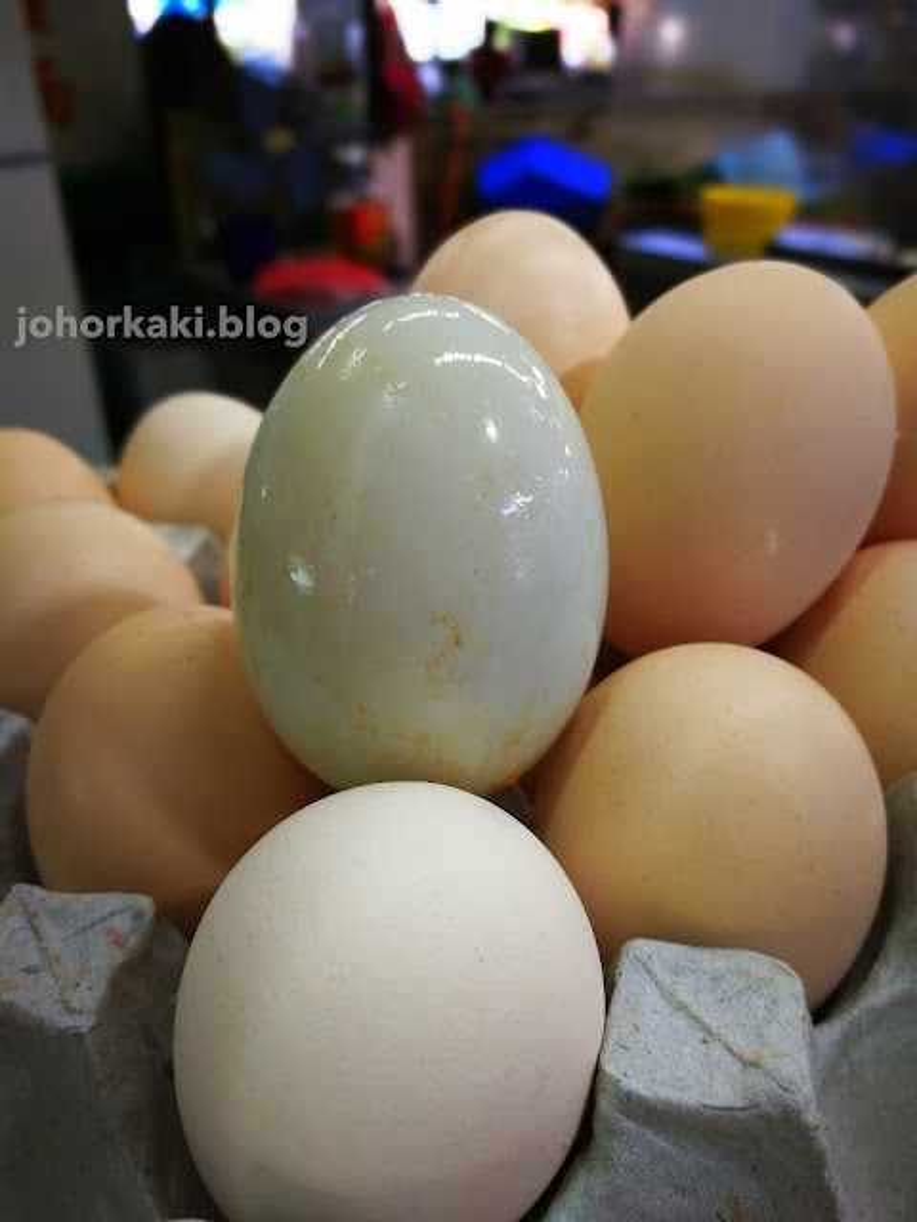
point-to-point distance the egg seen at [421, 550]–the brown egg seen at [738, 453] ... 4.6cm.
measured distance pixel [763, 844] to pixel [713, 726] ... 1.6cm.
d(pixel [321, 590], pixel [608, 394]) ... 5.0cm.
